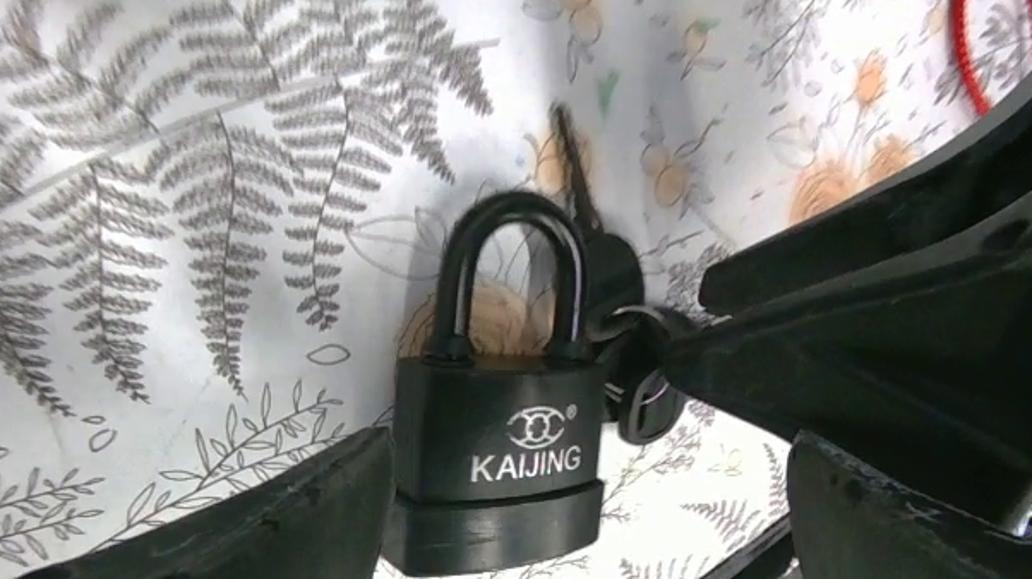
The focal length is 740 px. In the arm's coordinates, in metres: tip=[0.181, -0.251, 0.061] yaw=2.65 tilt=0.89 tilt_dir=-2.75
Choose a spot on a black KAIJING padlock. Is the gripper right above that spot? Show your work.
Black KAIJING padlock: at (498, 411)
Spot straight below the gripper: (517, 412)
Gap right in the picture ≈ -0.005 m
Gap up in the picture ≈ 0.001 m
Picture right, in the arm's axes = (cos(yaw), sin(yaw)) = (cos(2.65), sin(2.65)) = (-0.882, 0.472)
Picture up, in the arm's axes = (-sin(yaw), cos(yaw)) = (-0.472, -0.882)
Move = gap right × picture right + gap up × picture up = -0.005 × (-0.882, 0.472) + 0.001 × (-0.472, -0.882) = (0.004, -0.003) m
Target = tip + move = (0.181, -0.251) + (0.004, -0.003) = (0.185, -0.254) m
Length of the move = √(0.004² + (-0.003)²) = 0.005 m
Lined up (within 0.02 m)? 0.005 < 0.02, so yes
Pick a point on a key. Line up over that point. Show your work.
Key: at (614, 266)
Spot straight below the gripper: (517, 412)
Gap right in the picture ≈ 0.043 m
Gap up in the picture ≈ 0.029 m
Picture right, in the arm's axes = (cos(yaw), sin(yaw)) = (cos(2.65), sin(2.65)) = (-0.882, 0.472)
Picture up, in the arm's axes = (-sin(yaw), cos(yaw)) = (-0.472, -0.882)
Move = gap right × picture right + gap up × picture up = 0.043 × (-0.882, 0.472) + 0.029 × (-0.472, -0.882) = (-0.052, -0.005) m
Target = tip + move = (0.181, -0.251) + (-0.052, -0.005) = (0.129, -0.256) m
Length of the move = √((-0.052)² + (-0.005)²) = 0.052 m
Lined up to begin with (within 0.02 m)? 0.052 ≥ 0.02, so no
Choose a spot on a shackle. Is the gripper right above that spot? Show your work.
Shackle: at (513, 206)
Spot straight below the gripper: (517, 412)
Gap right in the picture ≈ 0.009 m
Gap up in the picture ≈ 0.045 m
Picture right, in the arm's axes = (cos(yaw), sin(yaw)) = (cos(2.65), sin(2.65)) = (-0.882, 0.472)
Picture up, in the arm's axes = (-sin(yaw), cos(yaw)) = (-0.472, -0.882)
Move = gap right × picture right + gap up × picture up = 0.009 × (-0.882, 0.472) + 0.045 × (-0.472, -0.882) = (-0.029, -0.035) m
Target = tip + move = (0.181, -0.251) + (-0.029, -0.035) = (0.152, -0.286) m
Length of the move = √((-0.029)² + (-0.035)²) = 0.045 m
Lined up (within 0.02 m)? 0.045 ≥ 0.02, so no
